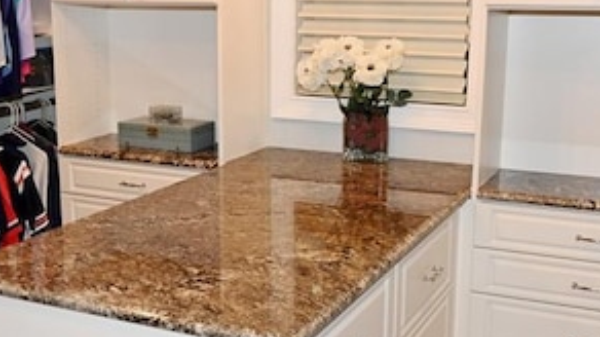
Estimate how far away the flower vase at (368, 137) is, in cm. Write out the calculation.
Edges: (365, 109), (365, 160)
Physical size ≈ 19.4 cm
Size in pixels = 160 - 109 = 51 px
Focal length ≈ 830 px
Depth = focal length * physical size / size in pixels = 830 * 19.4 / 51 = 315.7 cm
